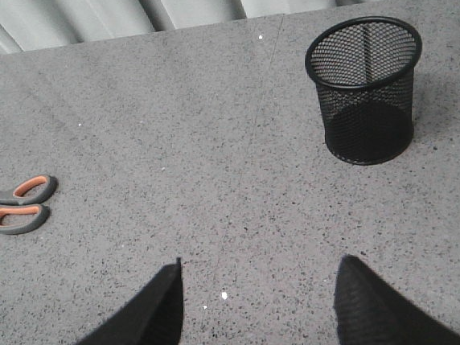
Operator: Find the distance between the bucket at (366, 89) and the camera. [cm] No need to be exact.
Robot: Roughly 29 centimetres.
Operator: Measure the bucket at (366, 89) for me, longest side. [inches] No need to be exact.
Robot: Roughly 5 inches.
